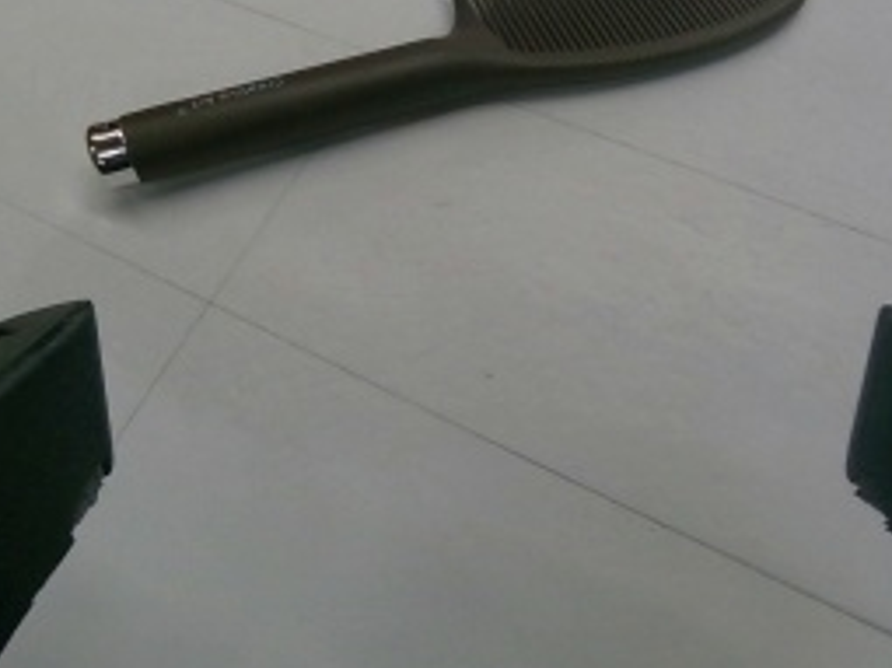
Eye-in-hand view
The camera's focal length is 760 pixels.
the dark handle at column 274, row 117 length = 10.0 cm
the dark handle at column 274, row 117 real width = 2.0 cm
